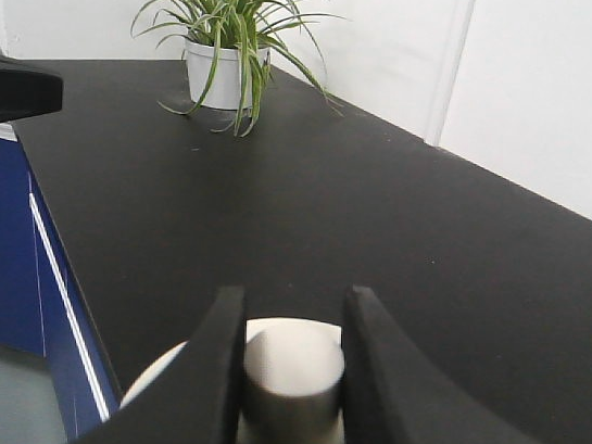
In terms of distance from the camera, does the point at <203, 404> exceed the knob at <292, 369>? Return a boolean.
false
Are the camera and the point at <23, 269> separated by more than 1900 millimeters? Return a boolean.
false
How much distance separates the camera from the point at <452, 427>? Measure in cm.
roughly 8.0 centimeters
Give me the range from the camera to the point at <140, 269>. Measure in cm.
roughly 59.0 centimeters
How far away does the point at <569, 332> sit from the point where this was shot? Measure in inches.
roughly 23.1 inches
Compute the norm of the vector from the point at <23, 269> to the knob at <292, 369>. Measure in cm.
roughly 129.1 centimeters
